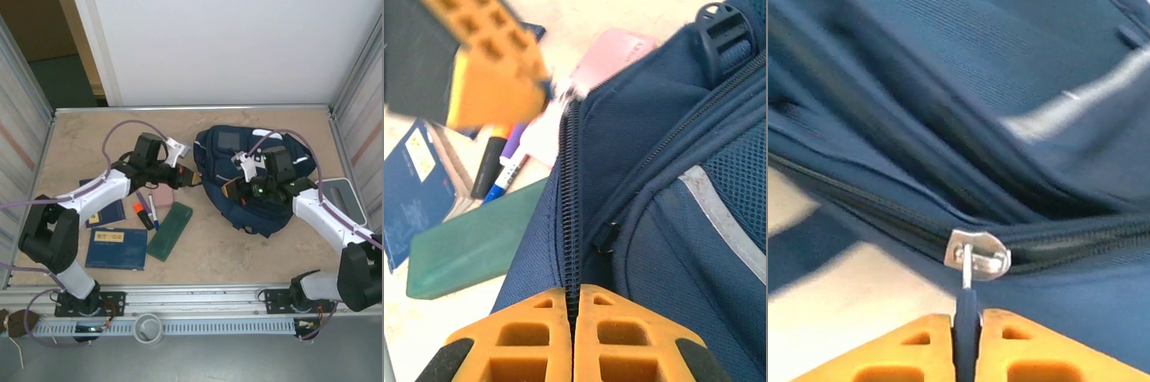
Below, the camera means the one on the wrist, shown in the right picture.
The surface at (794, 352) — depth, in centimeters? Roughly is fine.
Around 22 cm.
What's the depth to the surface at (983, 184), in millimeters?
Around 124 mm.
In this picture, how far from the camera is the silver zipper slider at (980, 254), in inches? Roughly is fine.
Around 4 in.
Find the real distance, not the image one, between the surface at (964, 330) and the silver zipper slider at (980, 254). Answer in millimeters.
Around 16 mm.
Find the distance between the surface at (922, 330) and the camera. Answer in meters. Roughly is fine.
Around 0.08 m.
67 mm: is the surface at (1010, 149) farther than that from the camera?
Yep.
